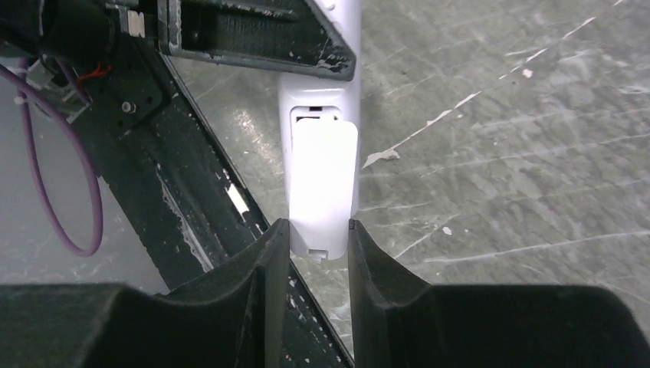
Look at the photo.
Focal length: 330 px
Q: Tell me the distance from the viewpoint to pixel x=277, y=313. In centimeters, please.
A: 10.4 centimeters
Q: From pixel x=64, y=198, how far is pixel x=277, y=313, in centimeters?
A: 36.5 centimeters
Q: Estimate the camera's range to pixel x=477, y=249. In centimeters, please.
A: 27.8 centimeters
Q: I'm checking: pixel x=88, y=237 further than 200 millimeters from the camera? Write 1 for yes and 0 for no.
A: 1
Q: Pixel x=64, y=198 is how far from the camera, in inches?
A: 13.8 inches
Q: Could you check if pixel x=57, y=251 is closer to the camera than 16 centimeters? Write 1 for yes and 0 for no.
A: 0
